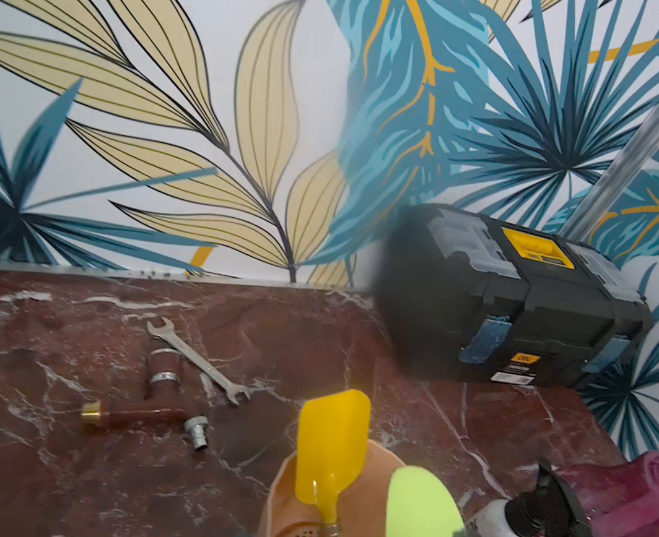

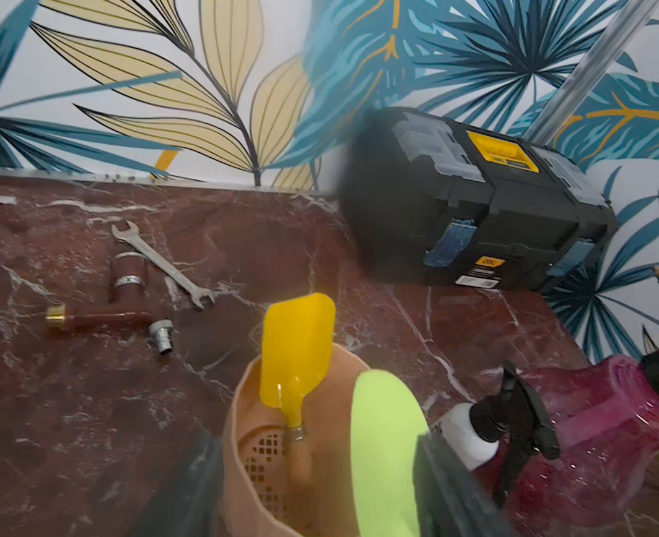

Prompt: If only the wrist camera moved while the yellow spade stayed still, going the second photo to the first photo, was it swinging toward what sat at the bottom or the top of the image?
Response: The top.

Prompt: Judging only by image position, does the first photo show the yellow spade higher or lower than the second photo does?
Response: Lower.

